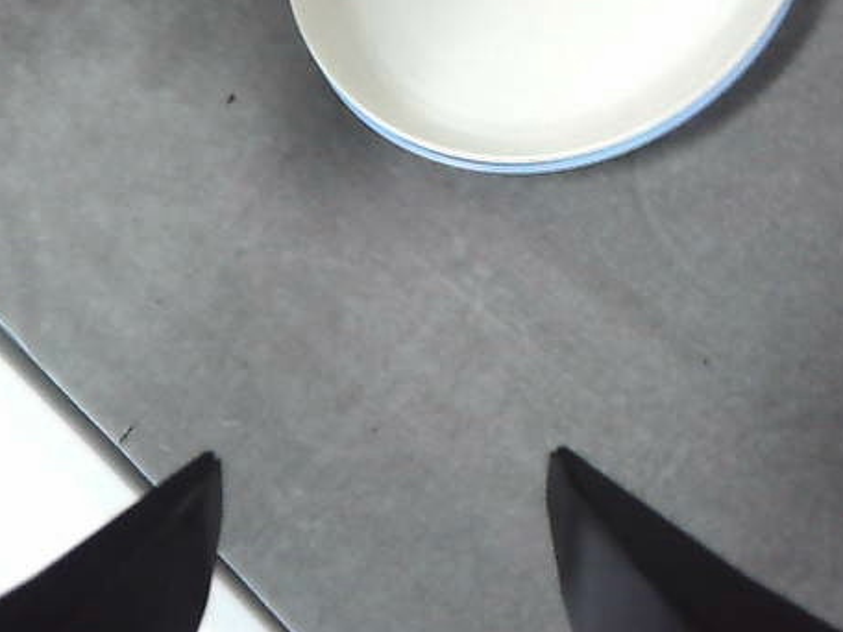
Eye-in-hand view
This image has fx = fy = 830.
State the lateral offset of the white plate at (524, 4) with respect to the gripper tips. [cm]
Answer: 5.8 right
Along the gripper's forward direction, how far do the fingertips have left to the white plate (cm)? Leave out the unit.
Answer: 25.5
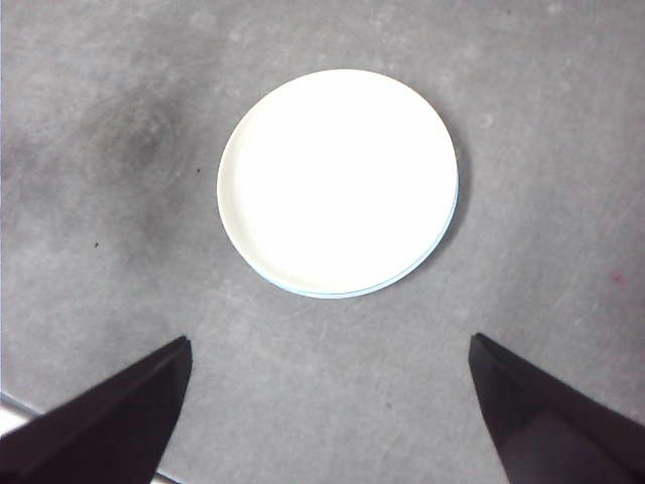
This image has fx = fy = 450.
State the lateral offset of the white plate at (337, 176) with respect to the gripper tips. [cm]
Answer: 0.6 right
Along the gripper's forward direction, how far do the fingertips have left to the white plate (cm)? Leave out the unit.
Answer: 30.3
